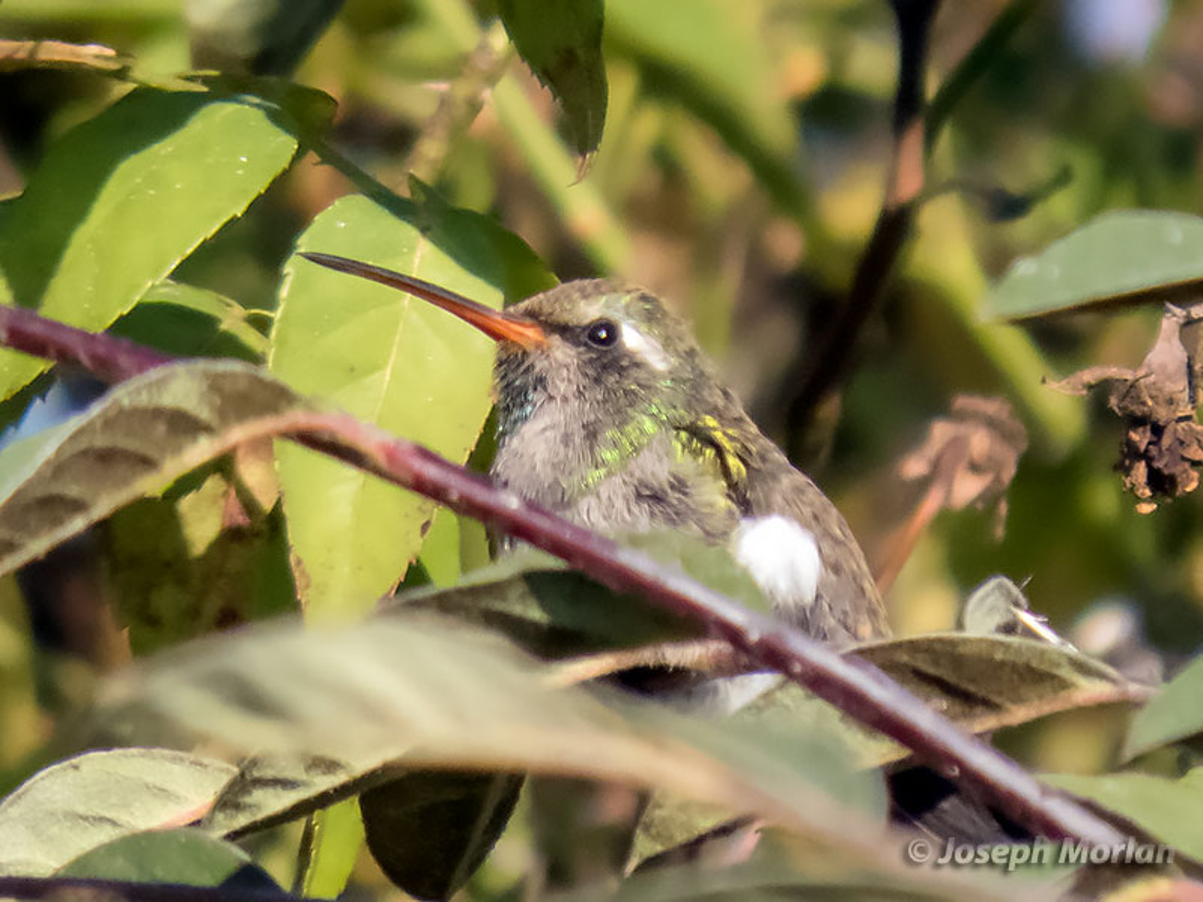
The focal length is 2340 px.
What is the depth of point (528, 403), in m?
0.220
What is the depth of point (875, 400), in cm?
25.9
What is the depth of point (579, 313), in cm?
22.0
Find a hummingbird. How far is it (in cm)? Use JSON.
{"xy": [674, 469], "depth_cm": 19.9}
